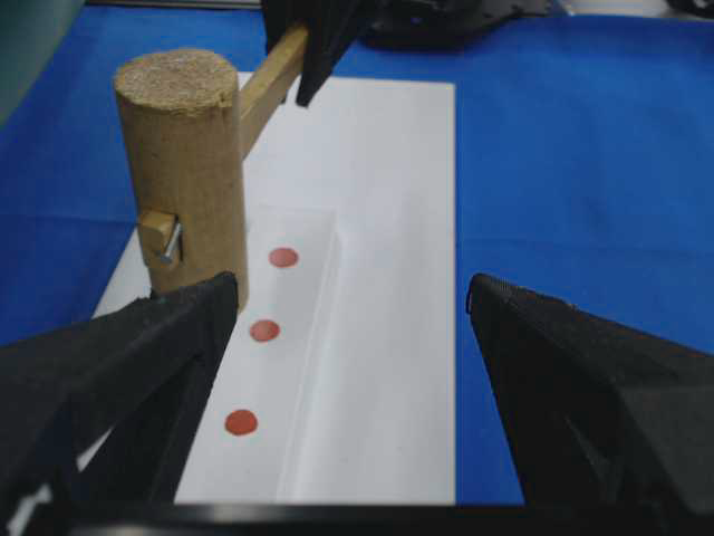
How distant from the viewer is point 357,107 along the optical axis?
61.1cm

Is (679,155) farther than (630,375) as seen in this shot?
Yes

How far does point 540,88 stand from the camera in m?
0.642

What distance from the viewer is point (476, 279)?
15.9cm

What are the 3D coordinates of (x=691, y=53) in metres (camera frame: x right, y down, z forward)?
(0.339, -0.207, 0.689)

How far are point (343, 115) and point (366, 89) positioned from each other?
0.048 metres

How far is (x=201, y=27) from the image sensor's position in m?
0.724

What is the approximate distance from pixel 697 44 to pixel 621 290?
37.7cm

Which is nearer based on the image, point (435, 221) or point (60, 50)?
point (435, 221)

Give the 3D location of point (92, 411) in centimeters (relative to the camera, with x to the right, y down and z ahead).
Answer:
(-3.4, 2.0, 9.6)

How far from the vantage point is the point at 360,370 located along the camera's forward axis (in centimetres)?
40.9

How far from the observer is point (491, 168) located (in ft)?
1.826

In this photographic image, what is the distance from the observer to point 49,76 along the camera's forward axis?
2.142 feet

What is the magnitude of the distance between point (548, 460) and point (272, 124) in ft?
1.637

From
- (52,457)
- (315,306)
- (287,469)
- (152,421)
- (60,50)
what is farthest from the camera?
(60,50)

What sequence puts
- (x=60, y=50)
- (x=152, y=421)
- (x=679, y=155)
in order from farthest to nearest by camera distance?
(x=60, y=50), (x=679, y=155), (x=152, y=421)

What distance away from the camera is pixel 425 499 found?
0.352m

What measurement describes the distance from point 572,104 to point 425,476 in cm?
39.5

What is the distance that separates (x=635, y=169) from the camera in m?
0.556

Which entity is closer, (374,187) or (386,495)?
(386,495)

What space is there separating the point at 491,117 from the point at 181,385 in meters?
0.516

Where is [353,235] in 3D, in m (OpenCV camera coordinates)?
(0.006, -0.021, 0.493)

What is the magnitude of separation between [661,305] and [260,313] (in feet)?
0.834
